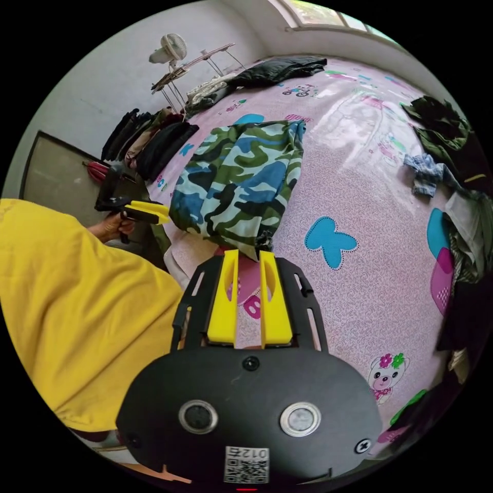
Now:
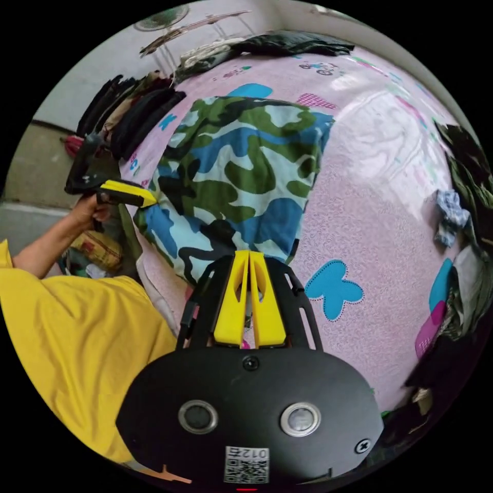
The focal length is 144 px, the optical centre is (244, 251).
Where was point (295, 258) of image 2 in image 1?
[293, 220]
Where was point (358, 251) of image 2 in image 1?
[342, 209]
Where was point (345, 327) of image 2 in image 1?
[350, 275]
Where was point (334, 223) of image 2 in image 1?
[317, 193]
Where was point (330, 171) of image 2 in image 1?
[311, 163]
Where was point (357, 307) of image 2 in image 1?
[355, 254]
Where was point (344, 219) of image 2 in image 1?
[325, 189]
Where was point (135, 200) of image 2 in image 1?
moved
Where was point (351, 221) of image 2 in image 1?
[331, 189]
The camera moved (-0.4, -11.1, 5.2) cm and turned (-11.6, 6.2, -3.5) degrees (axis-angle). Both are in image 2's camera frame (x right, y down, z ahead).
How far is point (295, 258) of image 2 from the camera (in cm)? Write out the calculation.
Match in image 1: (293, 220)
Lens distortion: small
With the camera's turn undone = (293, 220) rotated by (11.6, -6.2, 3.5) degrees = (281, 192)
Shift in y = 192 − 258 = -66 px
Pixels from centre = 192 − 251 = -59 px
Depth = (focal length × move down − pixels from centre × move ahead) ÷ shift = (144 × (-11.1) − (-59) × 5.2) ÷ (-66) = (-1598.4 − (-306.8)) ÷ (-66) = -1291.6 ÷ (-66) = 19.6 cm
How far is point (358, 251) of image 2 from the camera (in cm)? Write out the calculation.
Match in image 1: (342, 209)
Lens distortion: too large to triangulate
Depth ≈ 17.1 cm
